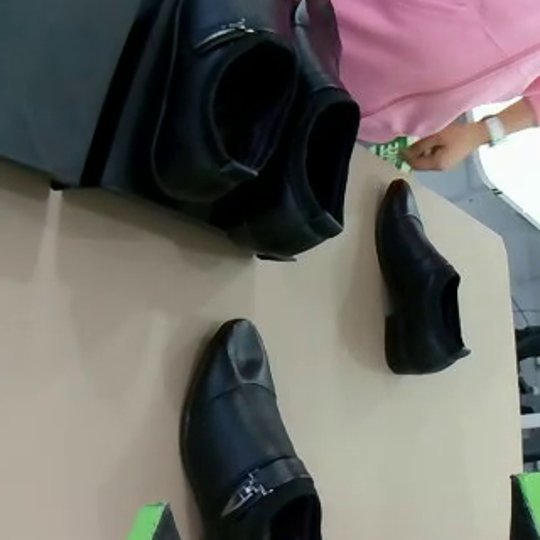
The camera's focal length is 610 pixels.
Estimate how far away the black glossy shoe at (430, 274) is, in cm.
82.5
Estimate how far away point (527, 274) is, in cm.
429.4
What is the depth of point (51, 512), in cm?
41.6
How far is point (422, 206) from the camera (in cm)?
93.6
